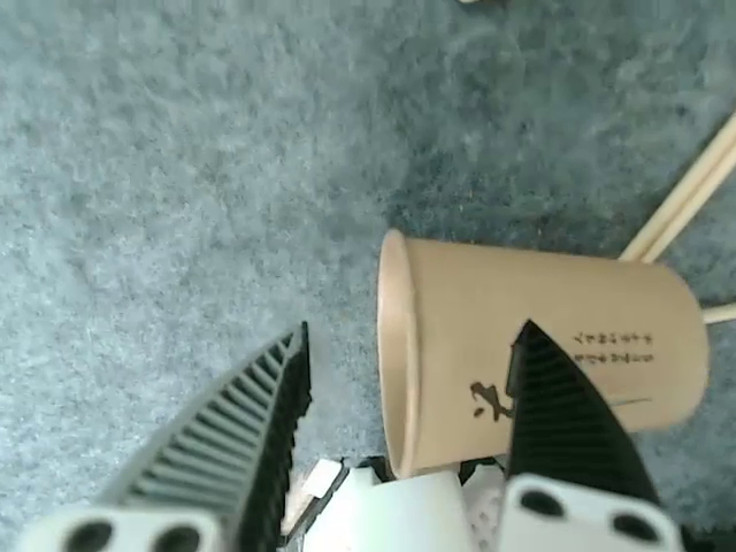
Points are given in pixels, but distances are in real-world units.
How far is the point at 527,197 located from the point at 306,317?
89mm

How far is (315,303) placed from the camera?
191 millimetres

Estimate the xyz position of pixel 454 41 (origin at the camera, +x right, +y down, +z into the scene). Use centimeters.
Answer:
(2.6, -7.0, 15.3)

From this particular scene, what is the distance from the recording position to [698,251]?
180mm

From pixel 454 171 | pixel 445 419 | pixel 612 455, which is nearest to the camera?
pixel 612 455

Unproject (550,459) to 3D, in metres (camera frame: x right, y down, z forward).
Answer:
(0.030, 0.029, 0.085)

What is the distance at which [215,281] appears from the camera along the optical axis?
186mm

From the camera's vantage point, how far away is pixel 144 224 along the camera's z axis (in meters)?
0.177

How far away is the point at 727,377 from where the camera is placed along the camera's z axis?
0.665ft

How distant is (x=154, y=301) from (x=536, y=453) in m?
0.148

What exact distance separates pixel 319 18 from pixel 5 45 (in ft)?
0.311

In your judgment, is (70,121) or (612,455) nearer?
(612,455)

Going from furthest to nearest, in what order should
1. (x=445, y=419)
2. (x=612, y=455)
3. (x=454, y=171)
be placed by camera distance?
(x=454, y=171) → (x=445, y=419) → (x=612, y=455)

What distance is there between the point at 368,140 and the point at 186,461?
113mm

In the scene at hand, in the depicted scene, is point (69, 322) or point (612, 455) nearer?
point (612, 455)

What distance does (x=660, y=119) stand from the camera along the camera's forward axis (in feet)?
0.529

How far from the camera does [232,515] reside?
0.254 ft

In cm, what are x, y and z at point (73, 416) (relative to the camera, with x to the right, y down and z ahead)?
(-12.0, 5.6, 21.3)

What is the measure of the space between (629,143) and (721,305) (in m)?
0.074

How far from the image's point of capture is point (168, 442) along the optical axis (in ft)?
0.299

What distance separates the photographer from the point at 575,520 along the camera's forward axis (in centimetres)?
7.2

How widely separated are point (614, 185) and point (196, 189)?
0.452ft
